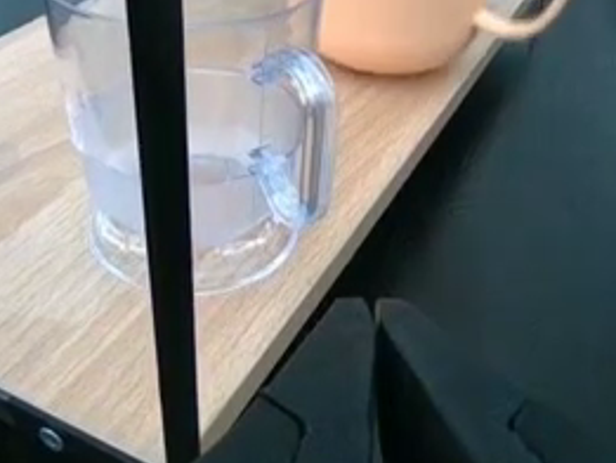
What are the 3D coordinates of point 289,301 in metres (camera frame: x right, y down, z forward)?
(-0.005, 0.020, 0.218)

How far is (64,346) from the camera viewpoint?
0.655ft

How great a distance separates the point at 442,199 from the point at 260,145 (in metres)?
0.17

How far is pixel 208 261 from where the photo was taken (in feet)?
0.74

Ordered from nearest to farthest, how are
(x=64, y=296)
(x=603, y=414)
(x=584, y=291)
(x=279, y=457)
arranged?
(x=279, y=457), (x=64, y=296), (x=603, y=414), (x=584, y=291)

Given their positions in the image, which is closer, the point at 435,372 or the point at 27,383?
the point at 435,372

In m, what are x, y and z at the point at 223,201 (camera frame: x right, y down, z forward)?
(-0.022, -0.008, 0.200)

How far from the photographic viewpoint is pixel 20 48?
33.4 centimetres

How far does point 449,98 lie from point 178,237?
21.7 cm

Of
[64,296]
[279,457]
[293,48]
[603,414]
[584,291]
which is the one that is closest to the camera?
[279,457]

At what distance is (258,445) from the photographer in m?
0.07

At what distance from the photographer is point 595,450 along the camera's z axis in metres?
0.07

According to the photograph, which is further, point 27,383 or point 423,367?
point 27,383

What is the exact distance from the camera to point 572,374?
261 mm

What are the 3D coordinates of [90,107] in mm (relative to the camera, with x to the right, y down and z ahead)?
(-53, -30, 185)

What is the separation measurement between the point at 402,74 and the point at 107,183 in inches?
6.20

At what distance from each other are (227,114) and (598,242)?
201 mm

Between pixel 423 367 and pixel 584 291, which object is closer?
pixel 423 367

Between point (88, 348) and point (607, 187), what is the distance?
25.2 centimetres

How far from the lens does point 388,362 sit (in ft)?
0.29

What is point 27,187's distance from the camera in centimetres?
25.3

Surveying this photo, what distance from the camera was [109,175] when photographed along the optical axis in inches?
7.72

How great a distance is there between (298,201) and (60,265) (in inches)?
3.30
